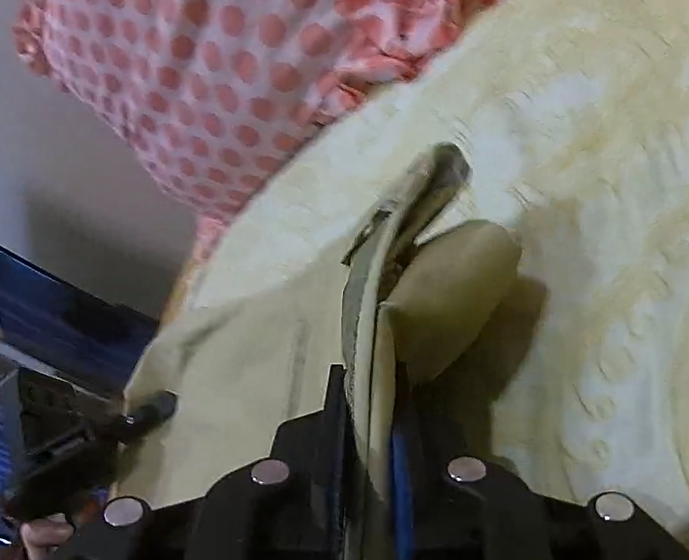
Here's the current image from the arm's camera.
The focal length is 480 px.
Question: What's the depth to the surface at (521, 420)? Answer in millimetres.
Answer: 124 millimetres, roughly.

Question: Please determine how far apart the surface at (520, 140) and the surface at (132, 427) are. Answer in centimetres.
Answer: 32.8 centimetres or so.

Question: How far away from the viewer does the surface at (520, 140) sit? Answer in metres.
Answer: It's about 0.173 metres away.

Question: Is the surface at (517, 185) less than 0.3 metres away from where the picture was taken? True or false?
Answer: true

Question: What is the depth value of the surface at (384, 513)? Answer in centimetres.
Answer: The depth is 8.7 centimetres.

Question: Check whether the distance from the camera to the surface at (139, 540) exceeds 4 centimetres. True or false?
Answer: true

